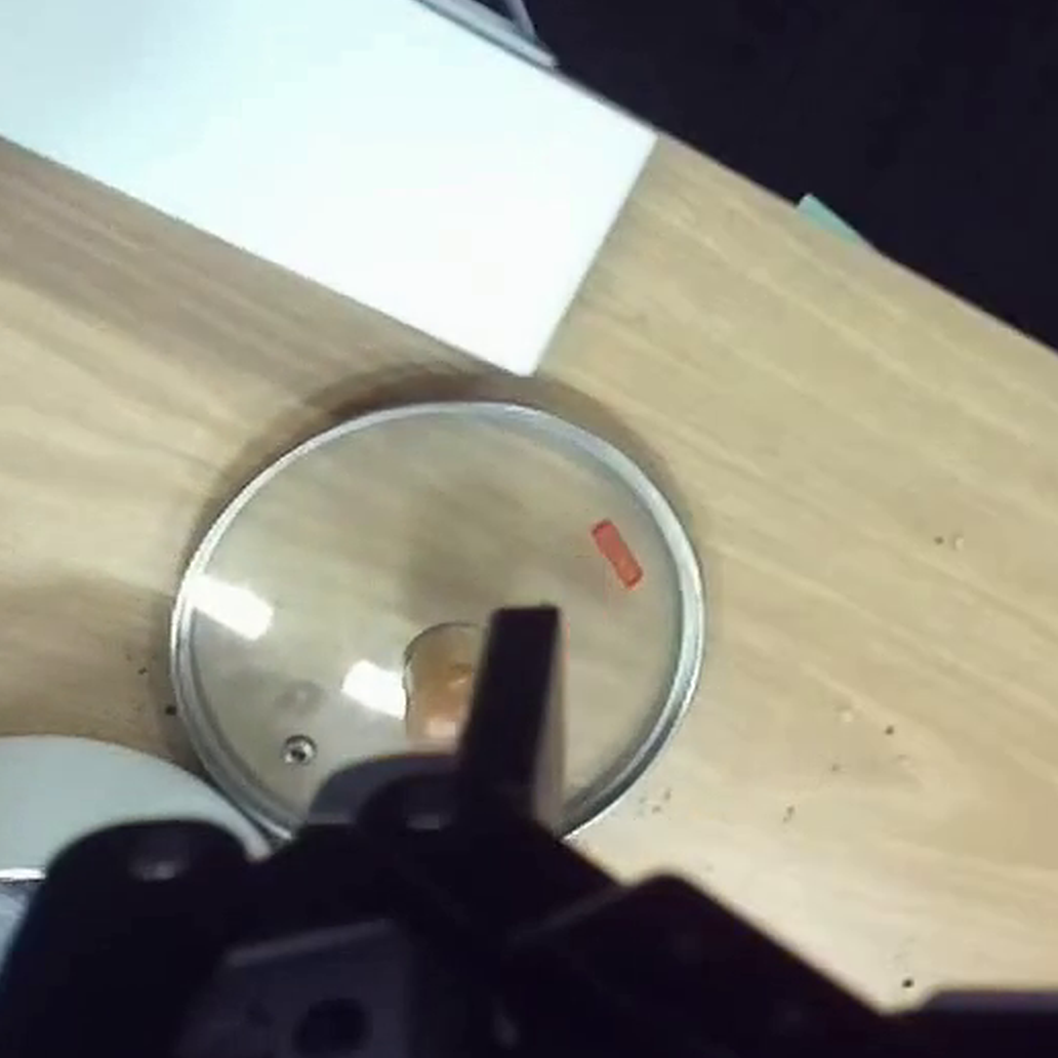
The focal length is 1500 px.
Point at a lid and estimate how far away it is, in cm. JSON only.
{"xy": [450, 513], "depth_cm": 48.5}
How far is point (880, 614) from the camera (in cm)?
54.0
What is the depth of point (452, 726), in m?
0.428
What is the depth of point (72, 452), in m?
0.446
